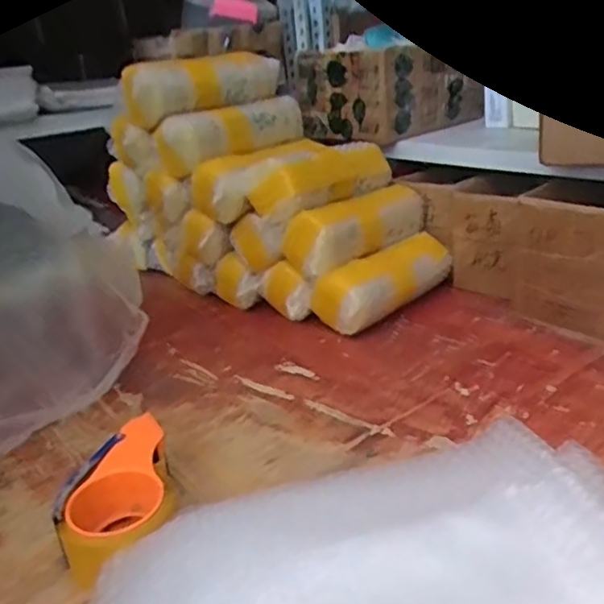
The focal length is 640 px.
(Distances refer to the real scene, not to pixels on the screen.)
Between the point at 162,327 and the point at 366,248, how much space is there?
326 millimetres

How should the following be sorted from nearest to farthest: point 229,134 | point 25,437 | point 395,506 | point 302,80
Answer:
1. point 395,506
2. point 25,437
3. point 229,134
4. point 302,80

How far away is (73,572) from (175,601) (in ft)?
0.486

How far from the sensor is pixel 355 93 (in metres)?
1.108

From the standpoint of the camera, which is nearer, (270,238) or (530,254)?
(530,254)

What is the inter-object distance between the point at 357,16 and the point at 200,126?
67.5 centimetres

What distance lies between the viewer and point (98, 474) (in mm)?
555

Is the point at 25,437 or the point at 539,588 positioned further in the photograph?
the point at 25,437

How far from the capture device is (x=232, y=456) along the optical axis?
66.1 centimetres

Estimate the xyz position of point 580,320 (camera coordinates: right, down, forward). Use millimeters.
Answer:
(355, 24, 818)

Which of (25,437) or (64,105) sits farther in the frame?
(64,105)

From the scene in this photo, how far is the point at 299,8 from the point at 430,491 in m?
1.089

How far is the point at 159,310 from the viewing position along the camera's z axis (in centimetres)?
101.5

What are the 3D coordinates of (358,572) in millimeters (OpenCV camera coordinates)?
(36, 169, 402)

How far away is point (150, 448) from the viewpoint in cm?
59.0

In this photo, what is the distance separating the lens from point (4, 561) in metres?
0.550

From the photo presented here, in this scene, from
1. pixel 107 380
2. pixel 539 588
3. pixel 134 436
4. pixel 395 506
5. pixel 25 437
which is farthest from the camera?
pixel 107 380

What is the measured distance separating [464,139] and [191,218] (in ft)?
1.675

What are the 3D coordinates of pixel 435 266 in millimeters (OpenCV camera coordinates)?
(205, -54, 987)

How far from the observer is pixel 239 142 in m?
1.020

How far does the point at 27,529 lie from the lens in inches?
22.81

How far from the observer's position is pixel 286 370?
2.667 ft

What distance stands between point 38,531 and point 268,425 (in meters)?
0.247
